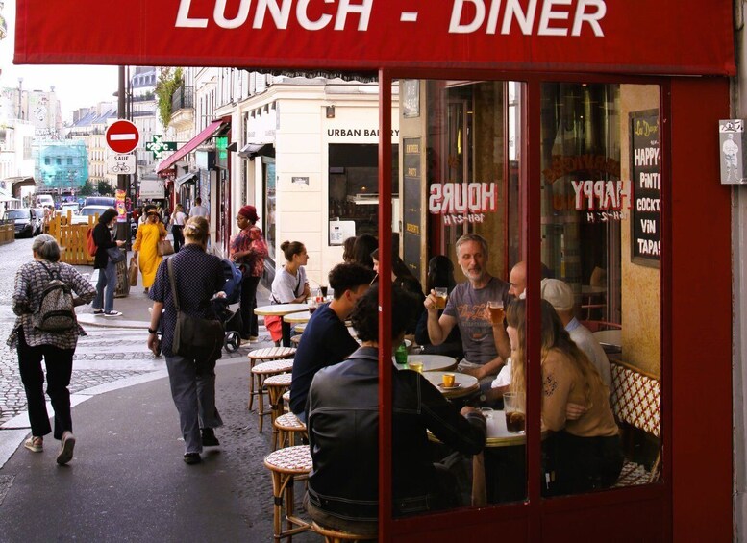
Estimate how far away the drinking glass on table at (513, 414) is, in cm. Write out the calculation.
Edge pixels: (512, 392), (515, 432)
Actual size ≈ 19.5 cm
Size in the image = √((515 − 512)² + (432 − 392)²) = 40 px
Focal length ≈ 1060 px
Distance from the camera = focal length × actual size / size in the image = 1060 × 19.5 / 40 = 516.8 cm
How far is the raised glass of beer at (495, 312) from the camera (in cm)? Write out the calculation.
Edge pixels: (495, 301), (495, 323)
Actual size ≈ 11.5 cm
Size in the image = 323 − 301 = 22 px
Distance from the camera = focal length × actual size / size in the image = 1060 × 11.5 / 22 = 554.1 cm
